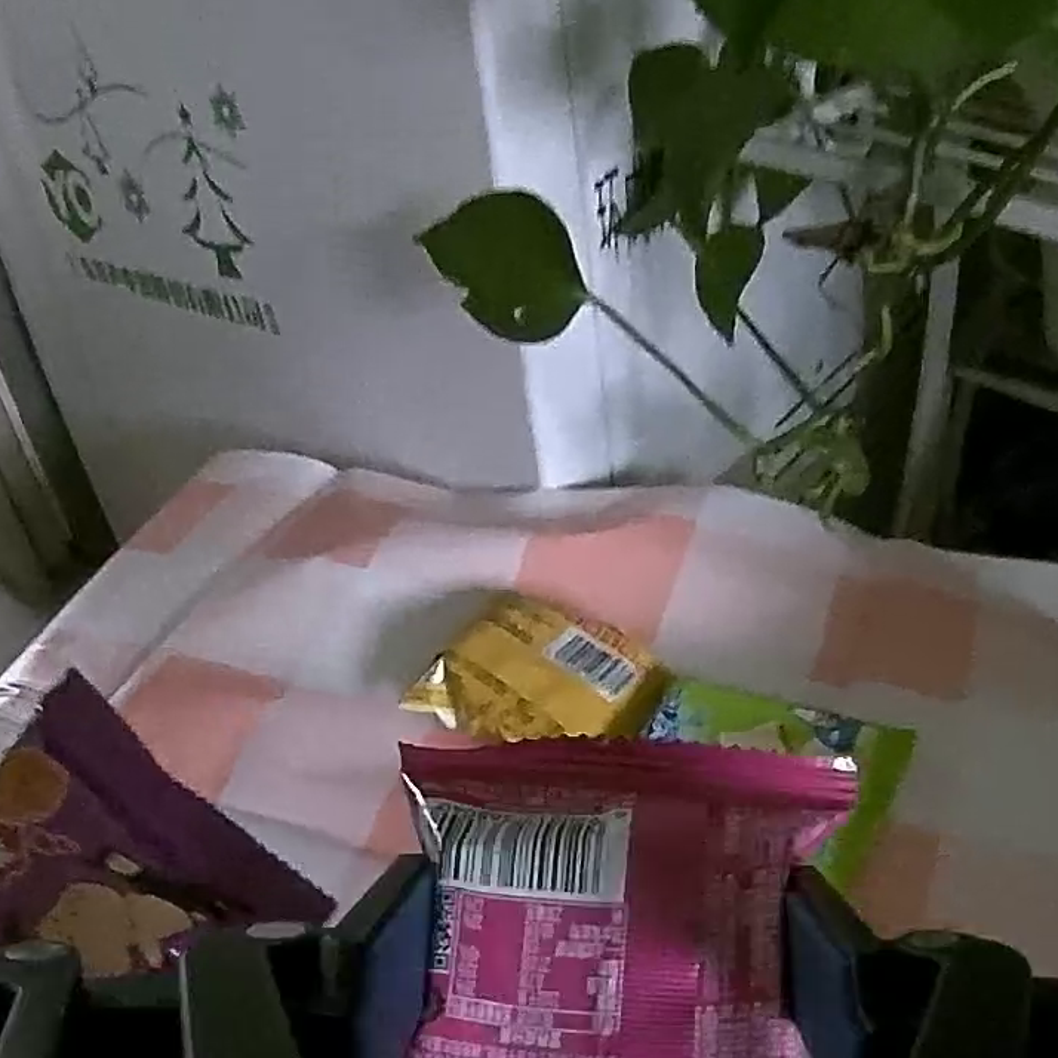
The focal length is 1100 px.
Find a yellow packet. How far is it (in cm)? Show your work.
Position in the image: (532, 670)
Opposite edges: (445, 650), (648, 711)
Span in pixels = √((648 - 445)² + (711 - 650)²) = 212 px
Real span ≈ 6.7 cm
Distance = focal length · real span / span in pixels = 1100 · 6.7 / 212 = 34.8 cm
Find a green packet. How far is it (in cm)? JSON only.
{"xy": [697, 712], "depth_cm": 33.6}
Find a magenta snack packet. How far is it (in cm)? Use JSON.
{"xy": [606, 1039], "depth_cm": 12.2}
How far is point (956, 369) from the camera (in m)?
0.58
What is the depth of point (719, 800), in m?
0.14
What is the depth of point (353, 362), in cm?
46.0
